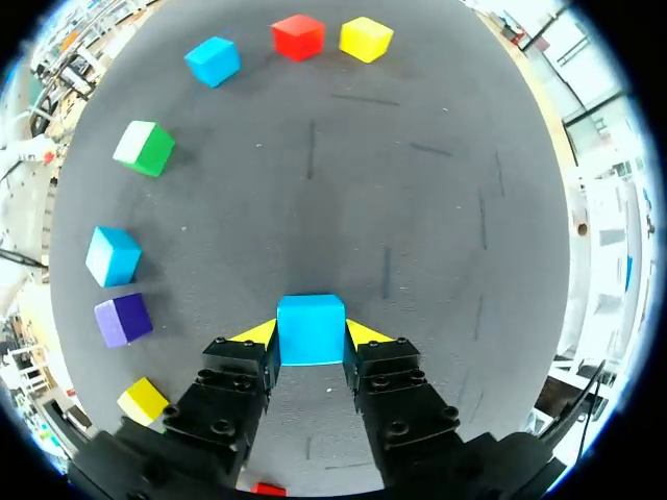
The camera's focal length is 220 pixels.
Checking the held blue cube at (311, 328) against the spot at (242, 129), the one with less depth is the held blue cube at (311, 328).
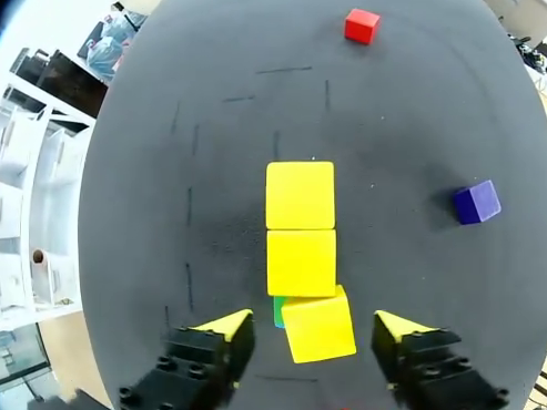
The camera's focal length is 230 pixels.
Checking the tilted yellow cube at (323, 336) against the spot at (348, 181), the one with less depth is the tilted yellow cube at (323, 336).
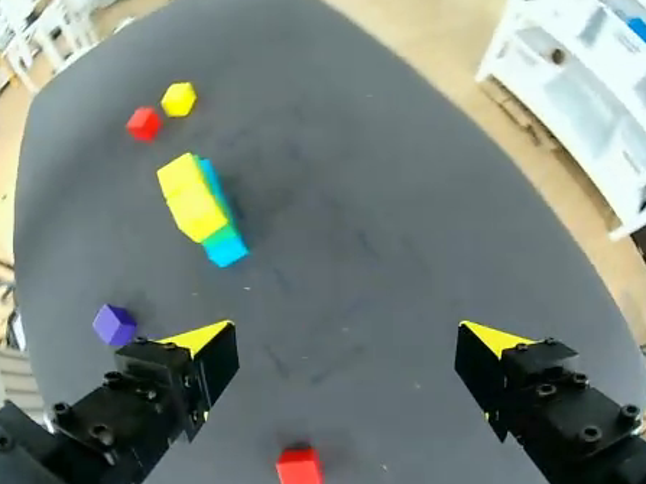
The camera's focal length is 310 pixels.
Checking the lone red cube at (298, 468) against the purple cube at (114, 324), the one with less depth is the lone red cube.
